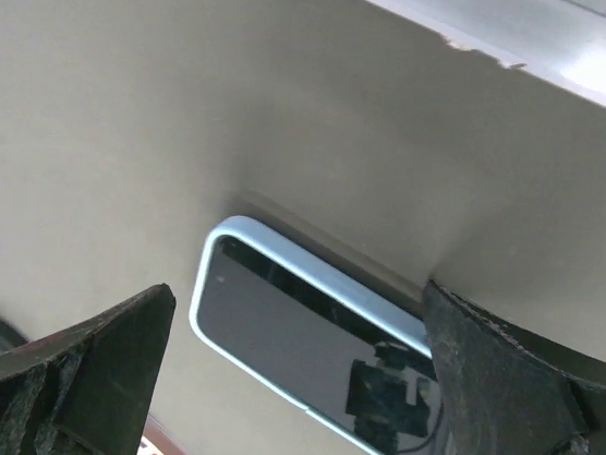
Query: Compute the depth of the spot at pixel (543,427) in camera coordinates. Use a full sentence.
Result: From the viewpoint of this photo, the spot at pixel (543,427) is 3.0 inches away.
Query: Quick sanity check: the spot at pixel (541,450) more than 2.3 inches out from the camera?
Result: yes
Query: How far from the camera would you say the spot at pixel (249,416) is? Use a full sentence.
Result: The distance from the camera to the spot at pixel (249,416) is 9.5 inches.
Query: How far away from the viewer does the spot at pixel (438,288) sit? Tell me briefly.
Result: The spot at pixel (438,288) sits 5.5 inches from the camera.
Query: How far away does the spot at pixel (361,248) sit from the point where this was shot? Use a full sentence.
Result: The image puts the spot at pixel (361,248) at a depth of 6.1 inches.
Query: Find the distance between the spot at pixel (582,26) and the camera. Use a full sentence.
Result: From where the picture was taken, the spot at pixel (582,26) is about 4.1 inches away.
Query: Say the depth of the spot at pixel (204,100). Use a full sentence.
Result: Looking through the camera, the spot at pixel (204,100) is about 6.2 inches away.
